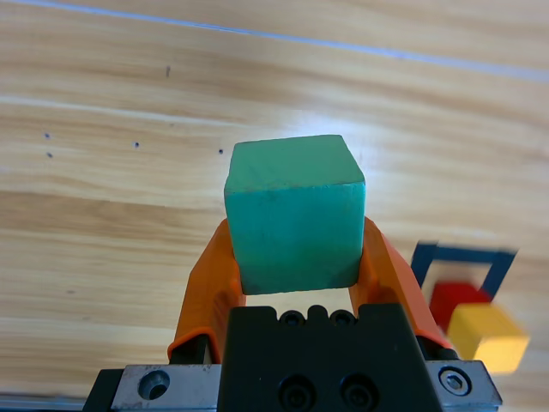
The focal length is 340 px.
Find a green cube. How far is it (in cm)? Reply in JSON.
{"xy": [296, 215], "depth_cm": 10.0}
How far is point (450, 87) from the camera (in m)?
0.26
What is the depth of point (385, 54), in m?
0.25
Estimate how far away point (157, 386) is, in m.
0.08
